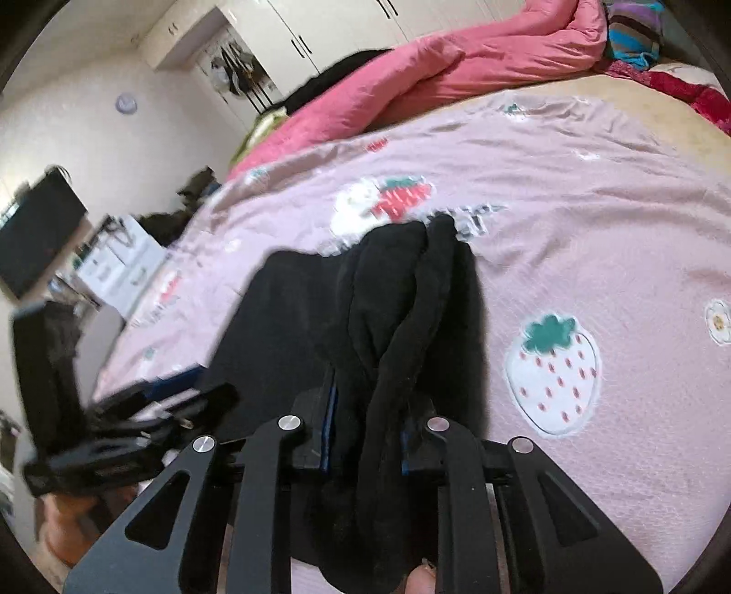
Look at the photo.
- camera distance the black garment near (402, 320) minus point (451, 473) (cm): 7
- estimated depth of point (327, 291) (cm): 20
- range offset point (546, 177) behind point (448, 248) (cm): 6
- estimated depth of the bed near (594, 205) (cm): 16
- camera-to-point (320, 248) distance (cm): 34
- shallower of point (301, 144) and point (523, 375): point (523, 375)
